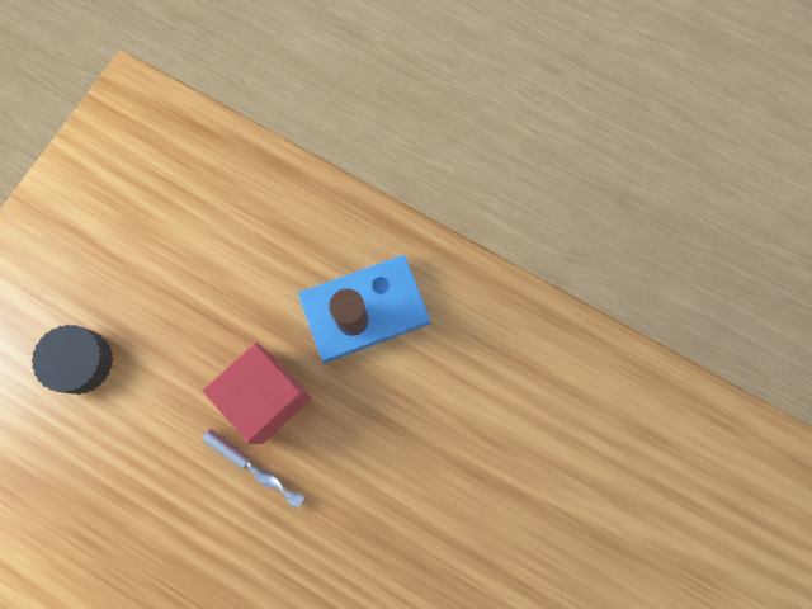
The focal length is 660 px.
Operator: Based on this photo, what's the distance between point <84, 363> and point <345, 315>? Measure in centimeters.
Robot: 18.4
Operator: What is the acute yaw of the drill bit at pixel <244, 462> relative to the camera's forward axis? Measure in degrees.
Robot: 57
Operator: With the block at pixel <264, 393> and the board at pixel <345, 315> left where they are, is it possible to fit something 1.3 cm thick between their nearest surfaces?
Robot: yes
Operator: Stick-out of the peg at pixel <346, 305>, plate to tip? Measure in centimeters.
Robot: 4.7
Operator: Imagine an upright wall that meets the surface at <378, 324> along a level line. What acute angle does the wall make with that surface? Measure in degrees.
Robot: 90
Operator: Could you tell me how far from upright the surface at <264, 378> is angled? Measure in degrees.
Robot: 90
